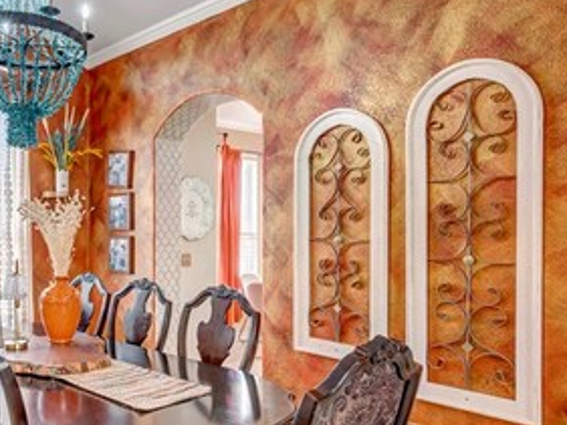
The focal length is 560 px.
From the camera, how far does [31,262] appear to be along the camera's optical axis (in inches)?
177

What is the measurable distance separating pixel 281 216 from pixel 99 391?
2035 mm

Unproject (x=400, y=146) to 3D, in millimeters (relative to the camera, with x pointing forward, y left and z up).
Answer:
(3283, -572, 343)

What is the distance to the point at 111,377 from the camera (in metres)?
2.15

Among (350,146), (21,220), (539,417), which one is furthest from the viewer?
(21,220)

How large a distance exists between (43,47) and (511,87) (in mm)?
2130

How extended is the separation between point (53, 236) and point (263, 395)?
115 cm

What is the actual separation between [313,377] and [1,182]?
9.38 feet

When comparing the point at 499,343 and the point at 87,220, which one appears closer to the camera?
the point at 499,343

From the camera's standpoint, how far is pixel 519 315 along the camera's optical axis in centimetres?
291

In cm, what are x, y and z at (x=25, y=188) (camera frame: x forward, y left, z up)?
(440, 216, 21)

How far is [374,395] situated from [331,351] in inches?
81.8

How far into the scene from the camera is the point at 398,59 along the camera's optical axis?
330cm

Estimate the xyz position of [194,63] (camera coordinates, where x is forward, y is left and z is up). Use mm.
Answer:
(4327, 701, 1128)

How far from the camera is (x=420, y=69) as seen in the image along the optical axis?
127 inches

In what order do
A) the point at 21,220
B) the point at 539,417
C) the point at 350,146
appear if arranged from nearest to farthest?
the point at 539,417
the point at 350,146
the point at 21,220

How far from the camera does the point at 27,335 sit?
2.70 metres

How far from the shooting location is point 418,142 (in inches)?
126

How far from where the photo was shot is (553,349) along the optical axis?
2840 millimetres

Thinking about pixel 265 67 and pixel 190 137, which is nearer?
pixel 265 67

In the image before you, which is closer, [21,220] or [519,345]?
[519,345]

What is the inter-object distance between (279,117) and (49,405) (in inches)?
98.5

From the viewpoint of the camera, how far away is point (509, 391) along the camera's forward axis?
2.94 meters
